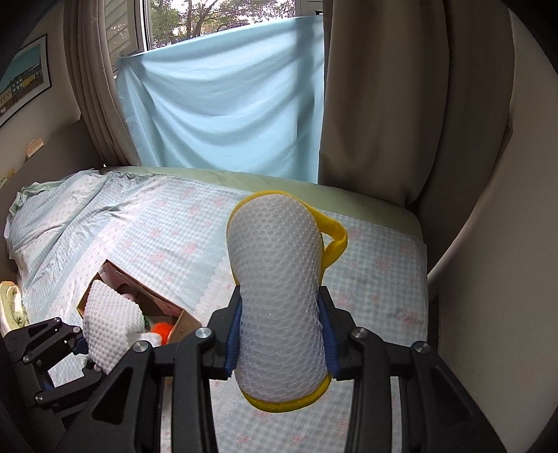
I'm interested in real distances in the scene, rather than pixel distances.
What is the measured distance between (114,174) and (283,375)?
1.389 m

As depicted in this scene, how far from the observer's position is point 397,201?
649 mm

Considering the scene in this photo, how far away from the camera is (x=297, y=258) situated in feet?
0.316

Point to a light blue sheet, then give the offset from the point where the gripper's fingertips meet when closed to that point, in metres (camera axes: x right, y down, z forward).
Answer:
(227,104), offset (-0.236, -0.649, 0.687)

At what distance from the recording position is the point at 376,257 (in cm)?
52.0

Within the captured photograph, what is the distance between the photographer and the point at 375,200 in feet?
2.229

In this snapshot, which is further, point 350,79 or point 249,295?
point 350,79

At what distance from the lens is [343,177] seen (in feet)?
2.298

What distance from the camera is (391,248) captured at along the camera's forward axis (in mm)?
532

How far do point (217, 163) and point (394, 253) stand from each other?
3.219 ft

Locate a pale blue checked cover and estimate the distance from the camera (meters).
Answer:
(174,227), 0.644 meters

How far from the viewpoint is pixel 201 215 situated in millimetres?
666

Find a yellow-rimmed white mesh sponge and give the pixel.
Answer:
[279, 289]

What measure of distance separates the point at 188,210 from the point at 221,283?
1.073 feet

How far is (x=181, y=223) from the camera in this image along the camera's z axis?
0.649m

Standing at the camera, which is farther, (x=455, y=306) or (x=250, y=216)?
(x=455, y=306)

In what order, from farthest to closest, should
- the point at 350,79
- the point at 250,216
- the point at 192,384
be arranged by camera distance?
the point at 350,79 > the point at 250,216 > the point at 192,384

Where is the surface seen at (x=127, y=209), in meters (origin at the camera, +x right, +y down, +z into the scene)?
(-0.638, -0.123, 0.732)

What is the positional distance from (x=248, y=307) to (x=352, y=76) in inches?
24.15

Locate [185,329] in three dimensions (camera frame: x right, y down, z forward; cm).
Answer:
(-18.6, 18.0, 36.8)
